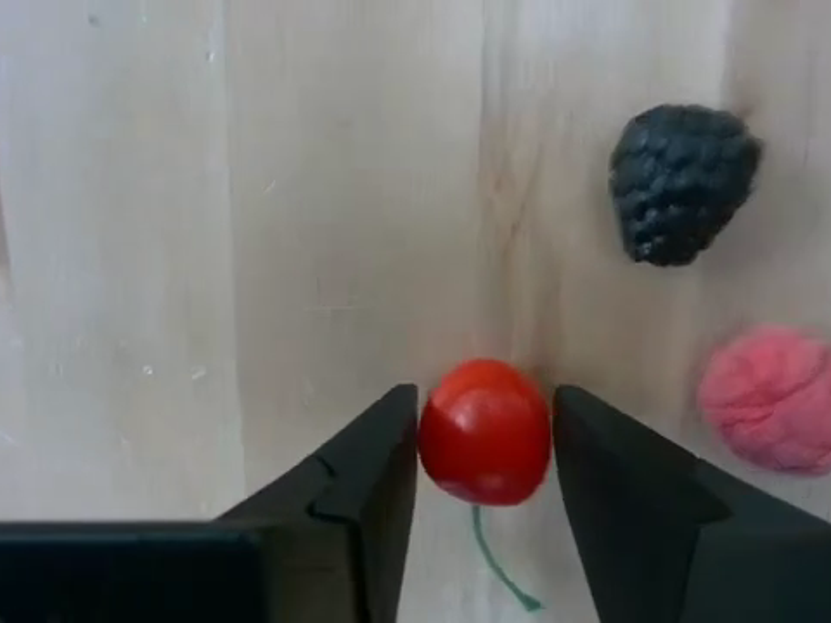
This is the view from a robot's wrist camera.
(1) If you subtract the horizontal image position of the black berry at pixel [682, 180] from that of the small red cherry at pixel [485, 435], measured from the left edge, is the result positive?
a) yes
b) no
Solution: b
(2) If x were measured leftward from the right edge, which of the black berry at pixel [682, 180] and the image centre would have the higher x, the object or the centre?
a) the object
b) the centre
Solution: b
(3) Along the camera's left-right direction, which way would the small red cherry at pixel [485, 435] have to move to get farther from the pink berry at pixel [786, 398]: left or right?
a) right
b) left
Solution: b
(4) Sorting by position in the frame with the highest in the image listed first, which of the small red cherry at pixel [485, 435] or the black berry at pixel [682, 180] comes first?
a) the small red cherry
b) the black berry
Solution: b
